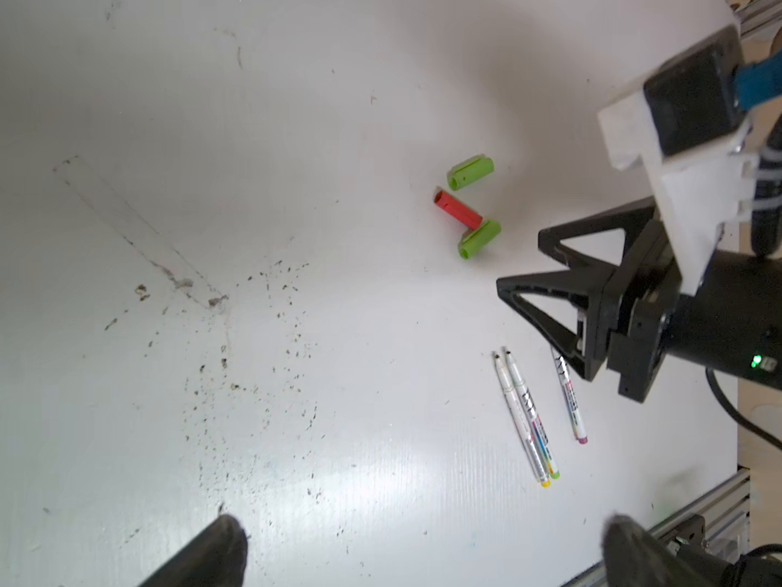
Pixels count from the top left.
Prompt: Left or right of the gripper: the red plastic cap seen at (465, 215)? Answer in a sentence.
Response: To grasp the red plastic cap seen at (465, 215), the jaws have to slide right.

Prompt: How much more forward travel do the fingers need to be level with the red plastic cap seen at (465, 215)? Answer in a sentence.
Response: The gripper's remaining advance to be level with the red plastic cap seen at (465, 215) is 218mm.

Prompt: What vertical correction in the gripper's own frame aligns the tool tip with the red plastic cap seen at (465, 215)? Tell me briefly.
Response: Move the gripper 34mm up.

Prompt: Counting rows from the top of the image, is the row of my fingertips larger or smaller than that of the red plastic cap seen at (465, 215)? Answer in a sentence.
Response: The row number is larger for the fingertips.

